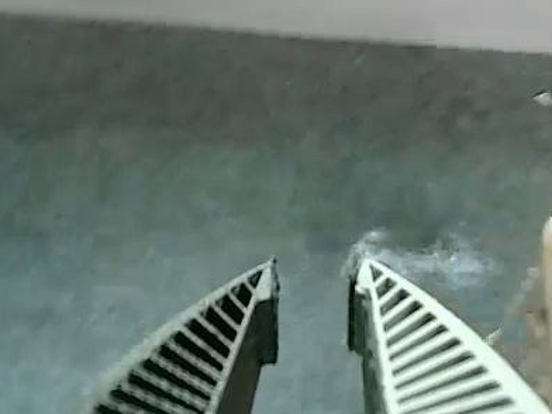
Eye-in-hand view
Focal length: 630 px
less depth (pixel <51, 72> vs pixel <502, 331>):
pixel <502, 331>
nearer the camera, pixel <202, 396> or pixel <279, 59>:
pixel <202, 396>
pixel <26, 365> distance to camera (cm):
39.3
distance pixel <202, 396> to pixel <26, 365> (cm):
33.0
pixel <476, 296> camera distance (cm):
38.8
